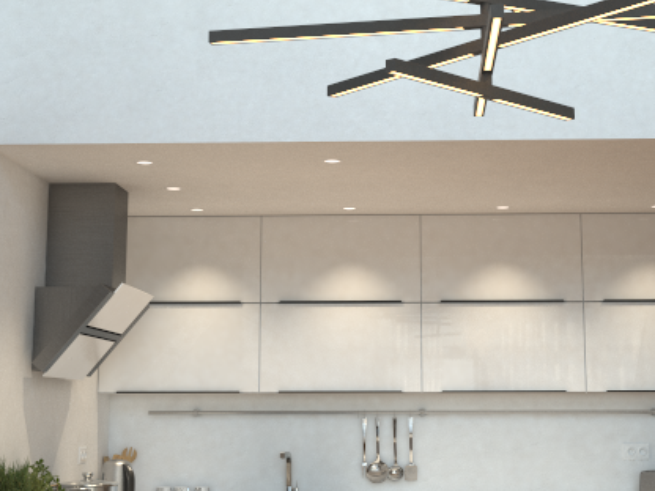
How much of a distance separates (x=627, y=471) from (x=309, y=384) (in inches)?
70.4

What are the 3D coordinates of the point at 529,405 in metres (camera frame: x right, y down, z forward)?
(1.11, 0.87, 7.68)

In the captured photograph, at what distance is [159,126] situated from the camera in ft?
18.2

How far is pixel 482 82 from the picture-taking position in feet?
9.25

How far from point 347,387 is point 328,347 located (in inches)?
9.3

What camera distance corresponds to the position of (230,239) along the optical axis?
7.58 metres

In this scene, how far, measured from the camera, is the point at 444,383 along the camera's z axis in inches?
292

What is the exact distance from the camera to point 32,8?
18.5 ft

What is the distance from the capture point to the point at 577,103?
544 cm

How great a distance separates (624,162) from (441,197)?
1219 millimetres

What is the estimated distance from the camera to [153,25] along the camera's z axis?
559cm

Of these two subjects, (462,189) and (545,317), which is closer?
(462,189)

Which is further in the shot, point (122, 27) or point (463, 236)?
point (463, 236)

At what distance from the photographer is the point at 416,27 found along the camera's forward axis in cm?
289

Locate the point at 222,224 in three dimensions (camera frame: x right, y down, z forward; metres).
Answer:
(-0.57, -0.12, 7.59)

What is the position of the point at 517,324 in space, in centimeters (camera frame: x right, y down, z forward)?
(101, 42, 742)

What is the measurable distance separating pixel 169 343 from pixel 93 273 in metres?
1.16

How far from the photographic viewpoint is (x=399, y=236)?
7517 millimetres

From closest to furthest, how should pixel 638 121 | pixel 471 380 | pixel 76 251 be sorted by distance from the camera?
1. pixel 638 121
2. pixel 76 251
3. pixel 471 380

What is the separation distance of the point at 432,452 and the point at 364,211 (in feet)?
4.53

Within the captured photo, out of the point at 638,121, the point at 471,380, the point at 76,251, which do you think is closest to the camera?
the point at 638,121

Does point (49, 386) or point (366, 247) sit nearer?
point (49, 386)

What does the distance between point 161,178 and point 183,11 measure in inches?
40.8
